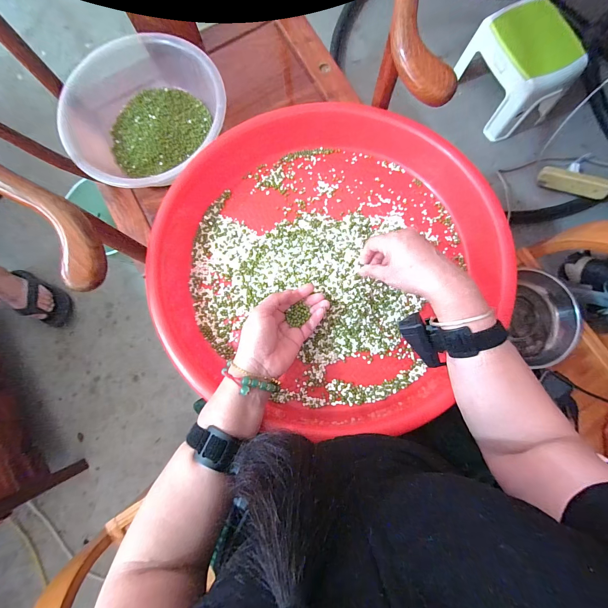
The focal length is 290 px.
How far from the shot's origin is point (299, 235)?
1.585 ft

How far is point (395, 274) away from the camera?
352mm

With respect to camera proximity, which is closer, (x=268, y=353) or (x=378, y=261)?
(x=268, y=353)

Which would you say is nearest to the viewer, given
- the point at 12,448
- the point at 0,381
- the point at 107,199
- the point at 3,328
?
the point at 107,199

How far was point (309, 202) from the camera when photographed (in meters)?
0.507

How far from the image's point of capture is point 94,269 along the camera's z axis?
1.217ft

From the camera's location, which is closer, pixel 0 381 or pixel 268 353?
pixel 268 353

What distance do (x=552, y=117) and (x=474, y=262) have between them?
0.985 meters

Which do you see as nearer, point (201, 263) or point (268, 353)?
point (268, 353)

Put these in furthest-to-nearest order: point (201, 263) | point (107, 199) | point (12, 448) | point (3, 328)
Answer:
point (3, 328) → point (12, 448) → point (107, 199) → point (201, 263)

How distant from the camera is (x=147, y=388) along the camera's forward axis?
92.7cm

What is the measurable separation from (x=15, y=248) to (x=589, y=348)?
1.610 metres

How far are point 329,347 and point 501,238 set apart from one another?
0.294 meters

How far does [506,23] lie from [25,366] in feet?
5.750

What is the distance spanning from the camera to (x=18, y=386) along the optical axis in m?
0.859

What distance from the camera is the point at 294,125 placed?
0.525 metres

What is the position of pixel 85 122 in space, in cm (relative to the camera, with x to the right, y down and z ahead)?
(-45.4, -37.7, 60.3)

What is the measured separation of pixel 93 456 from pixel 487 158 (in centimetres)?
161.0

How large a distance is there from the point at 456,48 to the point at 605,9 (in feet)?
1.704

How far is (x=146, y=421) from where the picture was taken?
922mm

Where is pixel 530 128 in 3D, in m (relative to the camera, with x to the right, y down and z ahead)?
(0.774, -0.601, 0.991)

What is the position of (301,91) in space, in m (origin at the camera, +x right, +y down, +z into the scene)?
(-0.005, -0.453, 0.618)

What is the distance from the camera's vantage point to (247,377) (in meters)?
0.331
